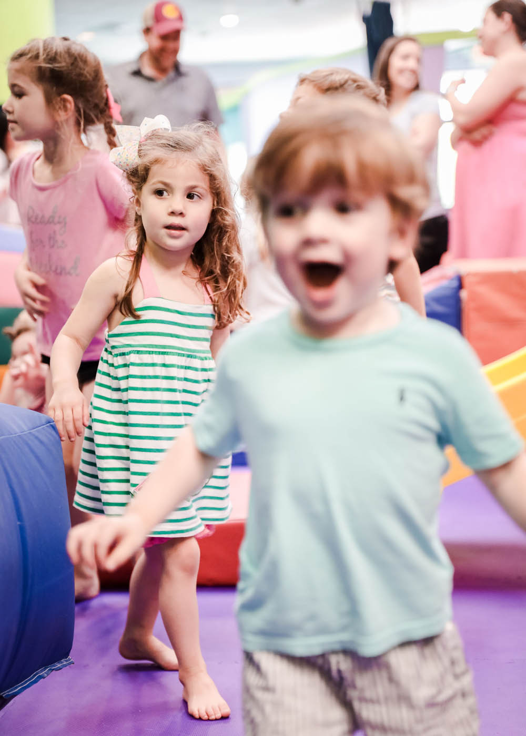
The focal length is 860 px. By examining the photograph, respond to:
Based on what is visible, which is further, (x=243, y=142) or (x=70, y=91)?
(x=243, y=142)

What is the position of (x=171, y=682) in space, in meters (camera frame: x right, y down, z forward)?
(-0.18, 0.63, 1.71)

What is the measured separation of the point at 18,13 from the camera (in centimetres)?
500

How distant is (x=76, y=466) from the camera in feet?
6.87

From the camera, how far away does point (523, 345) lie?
267 centimetres

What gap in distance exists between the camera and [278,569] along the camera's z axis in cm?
89

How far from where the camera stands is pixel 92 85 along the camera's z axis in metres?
2.02

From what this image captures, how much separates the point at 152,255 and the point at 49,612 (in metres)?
0.67

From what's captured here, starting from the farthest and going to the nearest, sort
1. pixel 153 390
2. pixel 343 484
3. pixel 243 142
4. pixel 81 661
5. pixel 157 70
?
pixel 243 142 > pixel 157 70 > pixel 81 661 > pixel 153 390 > pixel 343 484

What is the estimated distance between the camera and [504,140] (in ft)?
10.5

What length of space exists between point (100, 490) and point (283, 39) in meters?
11.3

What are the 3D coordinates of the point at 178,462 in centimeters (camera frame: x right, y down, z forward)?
(-9, 11, 95)

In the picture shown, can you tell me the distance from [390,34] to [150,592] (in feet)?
14.9

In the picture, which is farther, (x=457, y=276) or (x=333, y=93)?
(x=457, y=276)

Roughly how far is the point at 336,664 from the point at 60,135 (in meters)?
1.49

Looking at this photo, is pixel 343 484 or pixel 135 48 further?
pixel 135 48

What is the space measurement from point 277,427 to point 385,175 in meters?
0.28

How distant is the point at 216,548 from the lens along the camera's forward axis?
2195 mm

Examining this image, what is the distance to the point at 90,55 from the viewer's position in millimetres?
2016

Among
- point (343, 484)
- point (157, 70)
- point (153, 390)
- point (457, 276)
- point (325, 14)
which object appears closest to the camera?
point (343, 484)

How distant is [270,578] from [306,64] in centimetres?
1129

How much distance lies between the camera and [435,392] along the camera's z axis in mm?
876

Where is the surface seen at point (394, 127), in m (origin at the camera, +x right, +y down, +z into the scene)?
(0.14, -0.25, 0.90)
